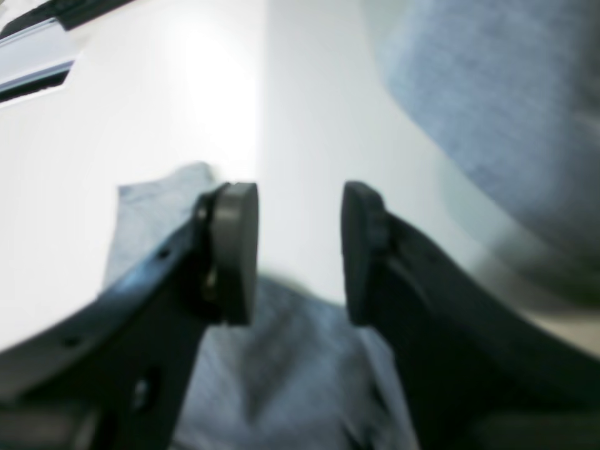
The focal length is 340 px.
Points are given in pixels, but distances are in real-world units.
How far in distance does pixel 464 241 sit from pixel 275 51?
0.892 feet

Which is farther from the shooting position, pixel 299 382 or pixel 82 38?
pixel 82 38

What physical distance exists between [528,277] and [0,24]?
35.93 inches

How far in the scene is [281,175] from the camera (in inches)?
11.11

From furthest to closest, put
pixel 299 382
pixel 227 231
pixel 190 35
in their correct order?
pixel 190 35, pixel 299 382, pixel 227 231

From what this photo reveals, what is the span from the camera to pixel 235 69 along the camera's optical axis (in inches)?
14.35

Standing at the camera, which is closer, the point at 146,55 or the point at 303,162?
the point at 303,162

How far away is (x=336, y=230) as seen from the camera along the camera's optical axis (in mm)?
246

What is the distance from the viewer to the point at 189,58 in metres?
0.40

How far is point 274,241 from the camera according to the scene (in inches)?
10.04

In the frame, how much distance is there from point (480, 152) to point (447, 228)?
3.06 inches

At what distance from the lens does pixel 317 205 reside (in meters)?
0.26

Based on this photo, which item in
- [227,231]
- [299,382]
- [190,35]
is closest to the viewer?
[227,231]

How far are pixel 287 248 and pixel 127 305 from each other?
18.5 cm

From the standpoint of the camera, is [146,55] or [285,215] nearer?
[285,215]

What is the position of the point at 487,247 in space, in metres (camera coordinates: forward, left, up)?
(0.215, -0.117, -0.014)

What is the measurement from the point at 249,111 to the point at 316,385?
24.7cm

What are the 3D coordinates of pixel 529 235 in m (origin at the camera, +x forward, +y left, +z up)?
(0.211, -0.141, -0.007)

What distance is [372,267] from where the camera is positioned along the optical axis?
81mm

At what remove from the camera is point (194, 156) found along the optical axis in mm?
319

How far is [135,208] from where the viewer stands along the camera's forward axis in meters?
0.31

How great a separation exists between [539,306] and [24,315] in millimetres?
379

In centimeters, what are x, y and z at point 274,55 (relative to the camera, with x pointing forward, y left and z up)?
(35.8, 2.7, 17.7)
